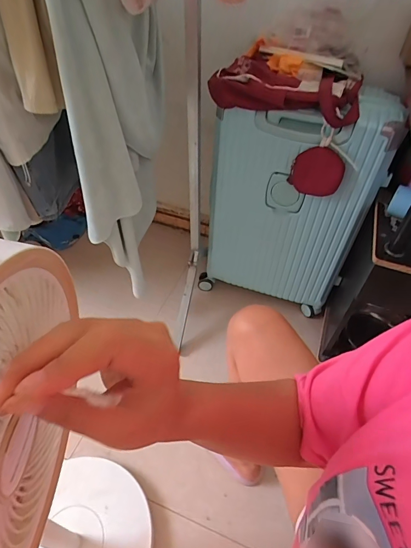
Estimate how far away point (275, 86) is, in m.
0.72
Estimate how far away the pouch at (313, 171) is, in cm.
79.6
